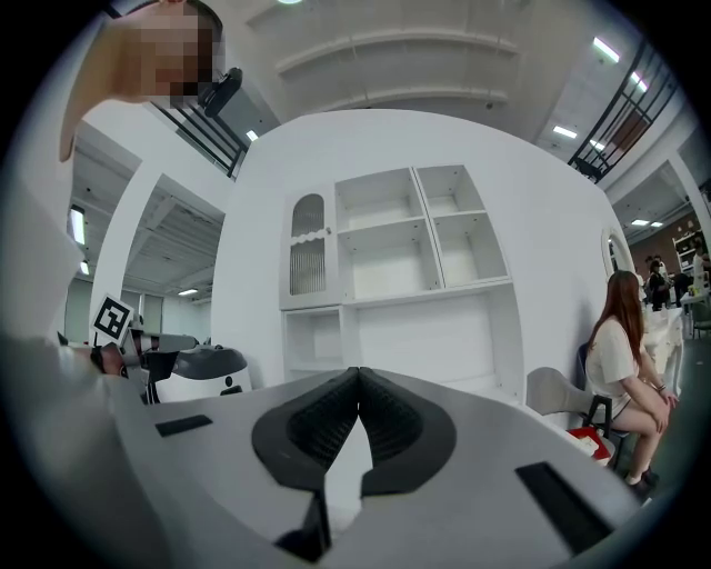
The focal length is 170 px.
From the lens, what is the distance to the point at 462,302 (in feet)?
2.505

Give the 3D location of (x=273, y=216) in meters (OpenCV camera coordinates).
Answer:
(-0.649, -0.529, 1.170)

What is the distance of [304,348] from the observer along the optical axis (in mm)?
803

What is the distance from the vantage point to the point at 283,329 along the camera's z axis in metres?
0.696

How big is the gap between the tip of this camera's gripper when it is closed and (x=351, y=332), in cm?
63.6

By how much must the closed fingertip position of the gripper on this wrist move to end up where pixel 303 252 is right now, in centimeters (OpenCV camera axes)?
(-23.8, -19.6, 62.9)

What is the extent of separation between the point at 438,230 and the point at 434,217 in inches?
4.61

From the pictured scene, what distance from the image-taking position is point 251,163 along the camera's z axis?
1.514 meters

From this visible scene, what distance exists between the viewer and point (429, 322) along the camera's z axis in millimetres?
785

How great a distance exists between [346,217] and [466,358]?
0.994 m

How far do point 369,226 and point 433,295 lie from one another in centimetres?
39.1

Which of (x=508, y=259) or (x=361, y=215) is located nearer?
(x=508, y=259)

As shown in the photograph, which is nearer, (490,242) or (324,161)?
(490,242)

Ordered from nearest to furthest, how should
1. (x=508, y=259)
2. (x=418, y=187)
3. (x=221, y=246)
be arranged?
(x=508, y=259)
(x=418, y=187)
(x=221, y=246)

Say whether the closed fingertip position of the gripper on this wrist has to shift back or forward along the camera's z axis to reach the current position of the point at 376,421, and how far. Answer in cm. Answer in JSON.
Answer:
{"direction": "back", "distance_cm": 2.4}

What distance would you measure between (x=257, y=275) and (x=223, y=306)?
0.437 m

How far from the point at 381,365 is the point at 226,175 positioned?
2502 millimetres

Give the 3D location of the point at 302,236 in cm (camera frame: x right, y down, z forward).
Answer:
(-25.9, -22.8, 75.4)

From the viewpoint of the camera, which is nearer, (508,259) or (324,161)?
(508,259)

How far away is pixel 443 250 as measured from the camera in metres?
0.836

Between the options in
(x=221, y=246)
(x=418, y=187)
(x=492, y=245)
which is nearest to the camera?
(x=492, y=245)

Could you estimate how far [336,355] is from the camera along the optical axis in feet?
2.798

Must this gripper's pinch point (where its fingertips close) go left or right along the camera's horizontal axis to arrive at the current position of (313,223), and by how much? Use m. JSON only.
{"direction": "left", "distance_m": 0.201}

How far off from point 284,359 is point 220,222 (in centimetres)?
179.9

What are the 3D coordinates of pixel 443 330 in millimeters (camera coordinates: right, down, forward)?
(426, 229, 761)

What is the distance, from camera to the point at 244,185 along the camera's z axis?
1.422m

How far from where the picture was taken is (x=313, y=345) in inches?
35.05
